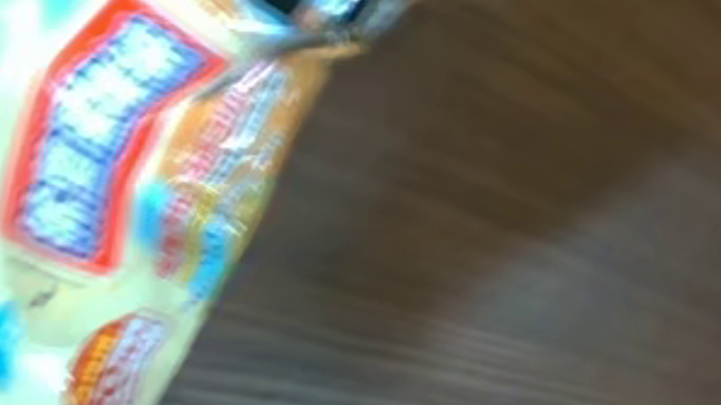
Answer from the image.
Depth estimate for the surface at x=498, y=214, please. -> About 34.9 cm
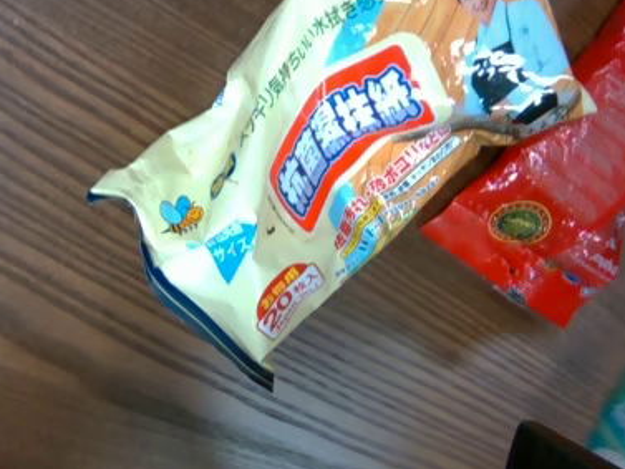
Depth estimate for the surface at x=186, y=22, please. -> About 22.0 cm
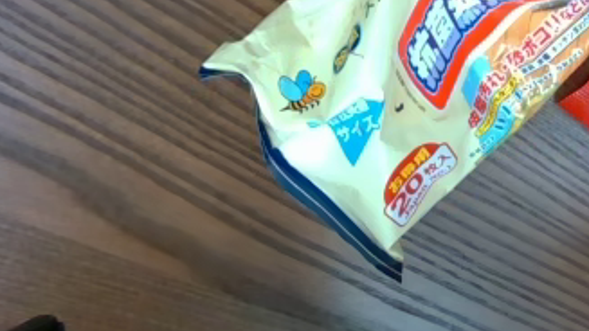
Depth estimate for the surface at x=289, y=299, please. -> About 30.2 cm
